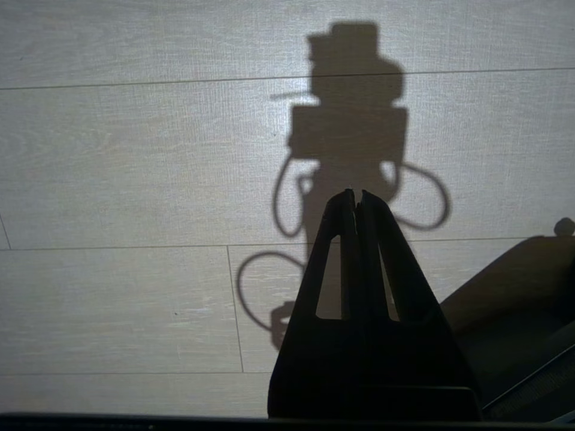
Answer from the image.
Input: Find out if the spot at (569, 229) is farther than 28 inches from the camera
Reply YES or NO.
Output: NO
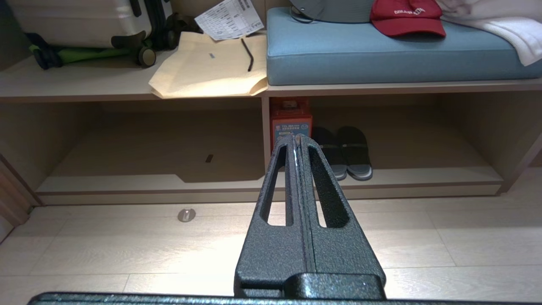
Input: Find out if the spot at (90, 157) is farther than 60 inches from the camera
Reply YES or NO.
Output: NO
